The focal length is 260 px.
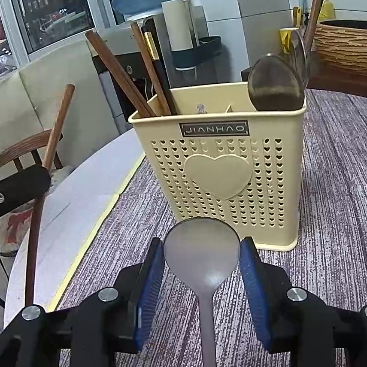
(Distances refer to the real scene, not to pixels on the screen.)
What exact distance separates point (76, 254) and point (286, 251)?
262mm

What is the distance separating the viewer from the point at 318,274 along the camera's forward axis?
0.22 m

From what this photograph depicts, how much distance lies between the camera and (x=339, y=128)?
0.40 meters

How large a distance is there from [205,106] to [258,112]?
9.5cm

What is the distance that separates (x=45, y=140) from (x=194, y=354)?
0.78 m

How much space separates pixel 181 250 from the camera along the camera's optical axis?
0.427 feet

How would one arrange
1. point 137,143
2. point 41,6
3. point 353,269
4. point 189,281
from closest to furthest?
point 189,281 < point 353,269 < point 137,143 < point 41,6

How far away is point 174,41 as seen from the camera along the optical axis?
29.07 inches

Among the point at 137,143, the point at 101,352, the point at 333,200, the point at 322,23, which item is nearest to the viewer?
the point at 101,352

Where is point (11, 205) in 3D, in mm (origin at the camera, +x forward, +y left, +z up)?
(124, 96, -13)

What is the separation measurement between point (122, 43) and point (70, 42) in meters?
0.25

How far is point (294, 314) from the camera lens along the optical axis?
6.7cm

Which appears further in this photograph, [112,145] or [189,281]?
[112,145]

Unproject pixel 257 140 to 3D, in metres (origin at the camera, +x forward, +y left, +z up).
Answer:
(0.183, -0.053, 0.030)

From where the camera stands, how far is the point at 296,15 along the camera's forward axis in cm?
87.3

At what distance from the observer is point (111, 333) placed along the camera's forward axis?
0.07 m

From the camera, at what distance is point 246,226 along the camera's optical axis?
25.1 centimetres

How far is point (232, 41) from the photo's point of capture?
0.83 m

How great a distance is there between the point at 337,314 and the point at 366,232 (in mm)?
229

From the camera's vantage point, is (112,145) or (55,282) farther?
(112,145)

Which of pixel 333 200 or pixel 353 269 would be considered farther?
pixel 333 200

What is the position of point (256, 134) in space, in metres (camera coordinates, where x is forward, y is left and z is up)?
(0.180, -0.051, 0.035)

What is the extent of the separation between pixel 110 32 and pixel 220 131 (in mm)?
860
